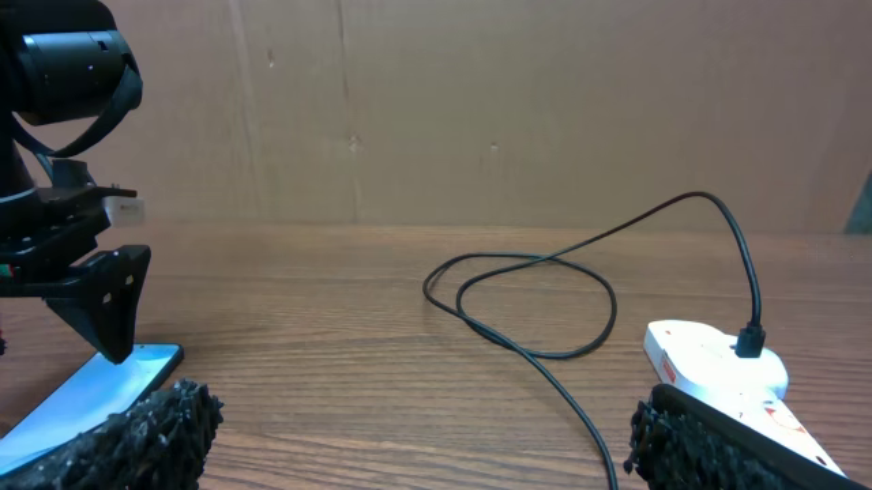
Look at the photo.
Suppose the connector @ (752, 335) is to be moved into the phone @ (106, 387)'s column of the photo. Is the needed shift toward the left? Yes
If the connector @ (752, 335) gets towed away from the middle of the image, which side goes last, right or left? Left
Which side of the frame should the arm head for if it wants to avoid the phone @ (106, 387): left or right? Right
